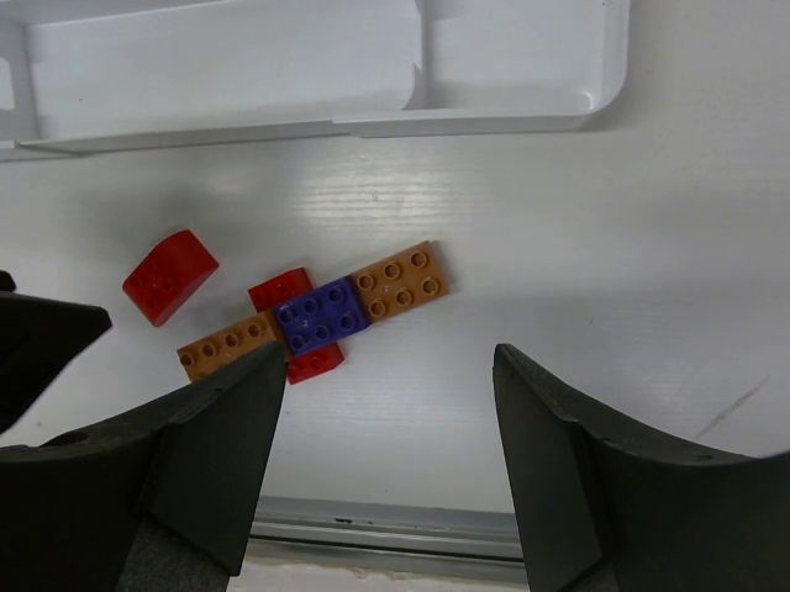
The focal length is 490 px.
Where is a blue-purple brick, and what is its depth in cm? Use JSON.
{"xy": [325, 315], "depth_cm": 26.9}
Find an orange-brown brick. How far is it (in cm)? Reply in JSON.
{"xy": [410, 278], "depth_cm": 26.6}
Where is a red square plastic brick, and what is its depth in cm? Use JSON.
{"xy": [179, 264], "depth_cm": 29.6}
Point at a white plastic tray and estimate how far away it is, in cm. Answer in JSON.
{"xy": [96, 79], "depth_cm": 30.2}
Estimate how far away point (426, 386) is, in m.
0.29
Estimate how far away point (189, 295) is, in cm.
31.1
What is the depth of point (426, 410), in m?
0.30
